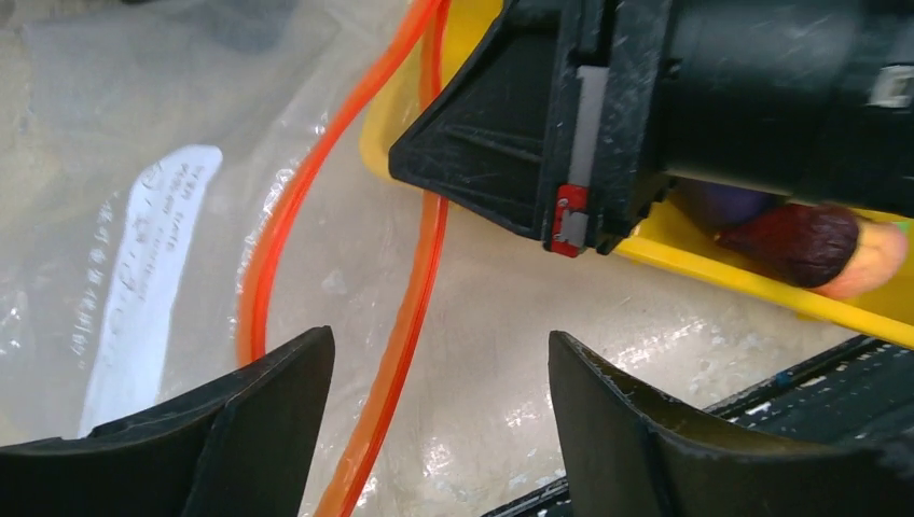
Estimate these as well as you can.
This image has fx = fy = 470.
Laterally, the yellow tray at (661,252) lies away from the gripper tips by 11.9 cm right.
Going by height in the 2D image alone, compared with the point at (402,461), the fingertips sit higher.
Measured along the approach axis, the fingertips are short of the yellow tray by 9.7 cm.
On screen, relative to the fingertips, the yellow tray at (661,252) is higher.
